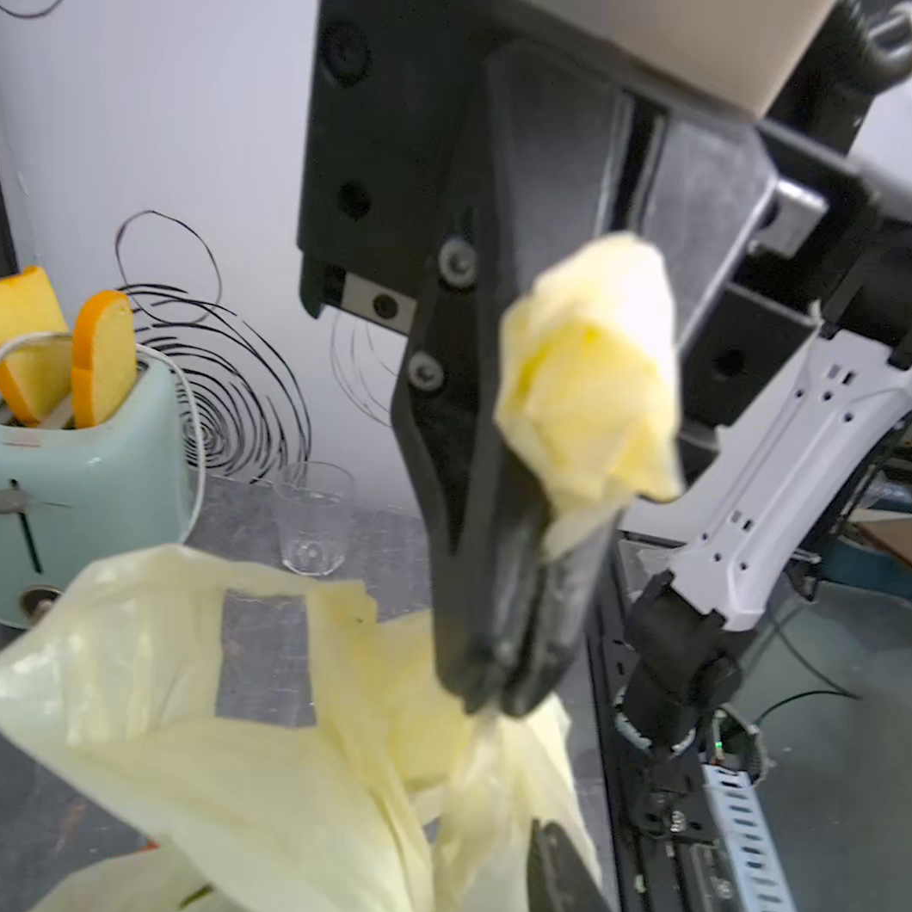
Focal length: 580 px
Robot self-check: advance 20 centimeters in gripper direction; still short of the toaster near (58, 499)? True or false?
true

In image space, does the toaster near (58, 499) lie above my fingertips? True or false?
true

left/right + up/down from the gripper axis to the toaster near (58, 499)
29.5 centimeters to the left, then 9.1 centimeters down

